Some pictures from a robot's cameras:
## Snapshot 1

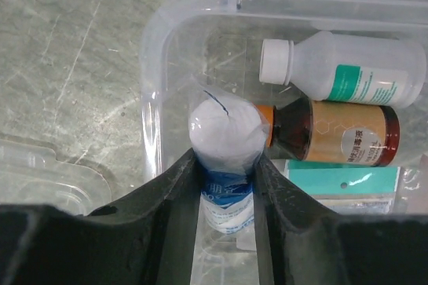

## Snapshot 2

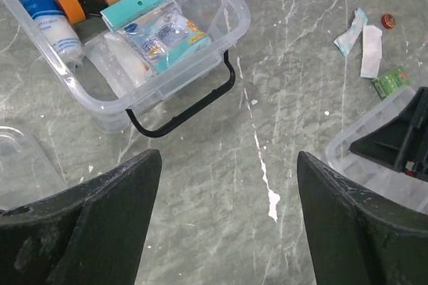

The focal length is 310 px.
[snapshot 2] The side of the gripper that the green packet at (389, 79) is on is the right.
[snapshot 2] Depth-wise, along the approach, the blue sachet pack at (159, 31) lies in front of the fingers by 8 inches.
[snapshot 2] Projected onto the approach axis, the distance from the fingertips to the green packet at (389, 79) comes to 11 inches.
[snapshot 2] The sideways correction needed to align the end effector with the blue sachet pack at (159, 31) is 3 inches left.
